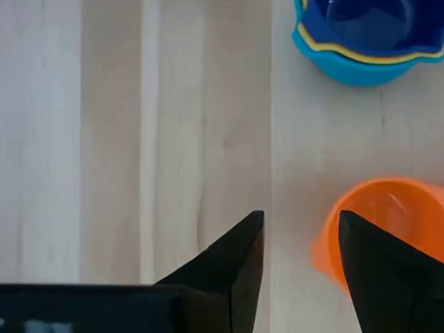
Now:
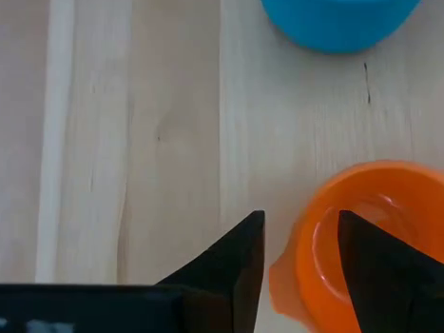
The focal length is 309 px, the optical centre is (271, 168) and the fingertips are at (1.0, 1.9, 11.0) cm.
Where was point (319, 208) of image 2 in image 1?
[342, 206]
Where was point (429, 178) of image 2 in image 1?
[420, 189]
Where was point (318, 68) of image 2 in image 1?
[345, 96]
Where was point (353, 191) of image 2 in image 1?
[368, 193]
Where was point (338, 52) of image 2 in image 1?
[361, 87]
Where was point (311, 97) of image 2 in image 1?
[339, 119]
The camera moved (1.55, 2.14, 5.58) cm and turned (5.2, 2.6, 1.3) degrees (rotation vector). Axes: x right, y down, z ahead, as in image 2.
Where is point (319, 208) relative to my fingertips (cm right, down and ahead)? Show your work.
In image 1: (342, 206)
Lens distortion: small
Without the rotation = (342, 206) rotated by (-5.2, -2.6, -1.3) degrees = (329, 233)
Disparity in y = 233 - 208 = 25 px
Pixels from centre = 233 - 168 = 65 px
Depth = (focal length · move down - pixels from centre · move ahead) / disparity = (309 · 2.14 - 65 · 5.58) / 25 = (661.26 - 362.7) / 25 = 298.56 / 25 = 11.9 cm
Right of the camera = (x - centre x) · depth / focal length = (319 - 271) · 11.9 / 309 = 1.8 cm
Down from the camera = (y - centre y) · depth / focal length = (208 - 168) · 11.9 / 309 = 1.5 cm
Offset = (right, down, depth) - fingertips = (1.8, 1.5, 11.9) - (1.0, 1.9, 11.0) = (0.8, -0.4, 0.9) cm
Would closing now pinch that exact spot? maybe
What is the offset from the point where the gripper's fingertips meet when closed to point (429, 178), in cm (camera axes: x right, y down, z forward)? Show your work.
In image 1: (420, 189)
Lens distortion: small
Without the rotation = (420, 189) rotated by (-5.2, -2.6, -1.3) degrees = (405, 213)
Disparity in y = 213 - 178 = 35 px
Pixels from centre = 213 - 168 = 45 px
Depth = (focal length · move down - pixels from centre · move ahead) / disparity = (309 · 2.14 - 45 · 5.58) / 35 = (661.26 - 251.1) / 35 = 410.16 / 35 = 11.7 cm
Right of the camera = (x - centre x) · depth / focal length = (429 - 271) · 11.7 / 309 = 6.0 cm
Down from the camera = (y - centre y) · depth / focal length = (178 - 168) · 11.7 / 309 = 0.4 cm
Offset = (right, down, depth) - fingertips = (6.0, 0.4, 11.7) - (1.0, 1.9, 11.0) = (5.0, -1.5, 0.7) cm
Would closing now pinch that exact spot? no
